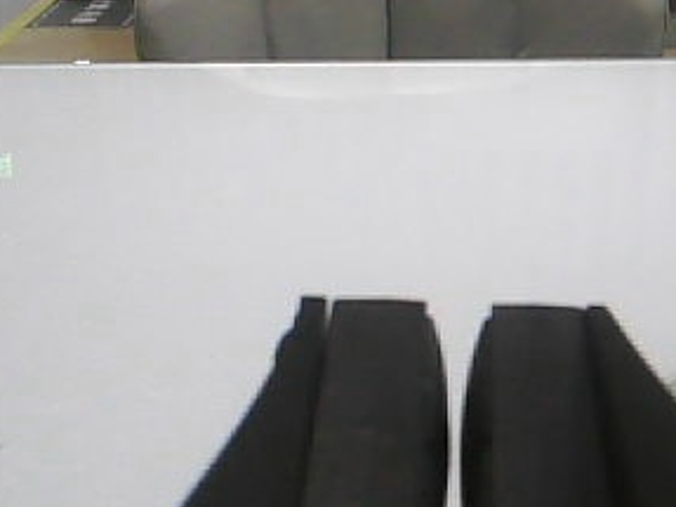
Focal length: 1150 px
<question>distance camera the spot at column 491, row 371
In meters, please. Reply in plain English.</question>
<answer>Seen from the camera, the spot at column 491, row 371 lies at a depth of 0.104 m.</answer>
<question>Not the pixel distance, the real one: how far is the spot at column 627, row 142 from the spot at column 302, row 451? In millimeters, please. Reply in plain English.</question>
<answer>The distance separating the spot at column 627, row 142 and the spot at column 302, row 451 is roughly 646 mm.</answer>
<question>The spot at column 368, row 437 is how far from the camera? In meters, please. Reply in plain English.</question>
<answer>Along the camera's viewing axis, the spot at column 368, row 437 is 0.093 m out.</answer>
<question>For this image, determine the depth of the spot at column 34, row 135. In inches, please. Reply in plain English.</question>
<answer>The estimated depth of the spot at column 34, row 135 from the camera is 29.2 in.</answer>
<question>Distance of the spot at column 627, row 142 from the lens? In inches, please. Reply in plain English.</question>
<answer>The z-distance from the camera to the spot at column 627, row 142 is 27.8 in.</answer>
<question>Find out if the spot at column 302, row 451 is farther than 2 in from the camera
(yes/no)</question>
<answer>Yes.</answer>
